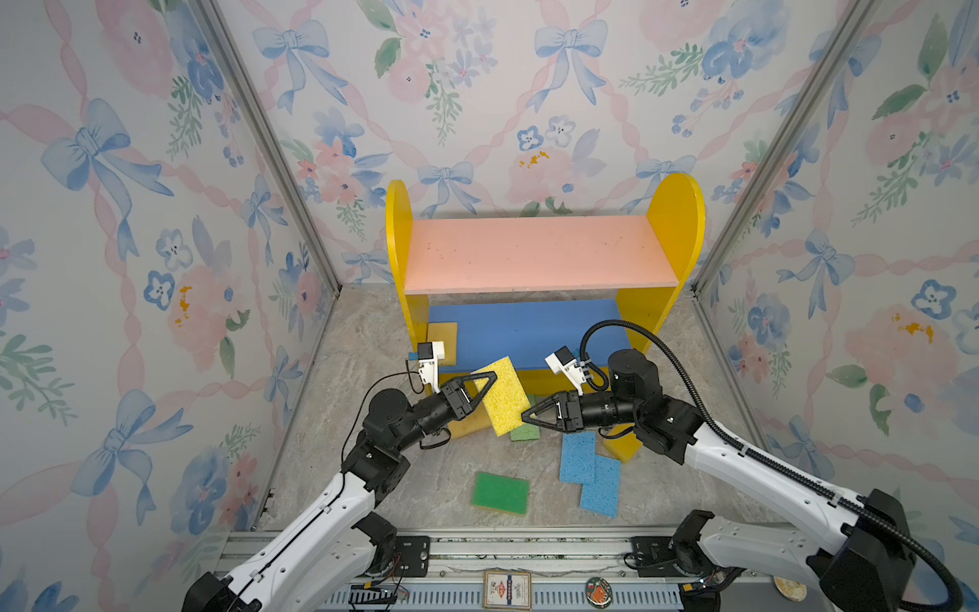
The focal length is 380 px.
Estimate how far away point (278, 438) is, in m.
0.957
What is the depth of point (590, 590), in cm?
71.7
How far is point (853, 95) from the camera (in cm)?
74.6
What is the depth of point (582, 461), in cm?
85.6
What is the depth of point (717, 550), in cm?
61.1
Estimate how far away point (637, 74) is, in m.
0.812
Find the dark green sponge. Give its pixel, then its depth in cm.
(504, 493), 82.1 cm
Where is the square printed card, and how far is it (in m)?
(504, 590), 0.704 m
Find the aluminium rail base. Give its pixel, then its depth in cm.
(572, 568), 74.5 cm
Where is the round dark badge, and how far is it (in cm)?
(598, 592), 71.2 cm
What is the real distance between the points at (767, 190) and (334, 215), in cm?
114.5
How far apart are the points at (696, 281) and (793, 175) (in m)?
0.409
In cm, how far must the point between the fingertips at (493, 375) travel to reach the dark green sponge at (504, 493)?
30.4
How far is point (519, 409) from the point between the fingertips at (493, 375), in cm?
7.6
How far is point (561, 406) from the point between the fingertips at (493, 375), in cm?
13.8
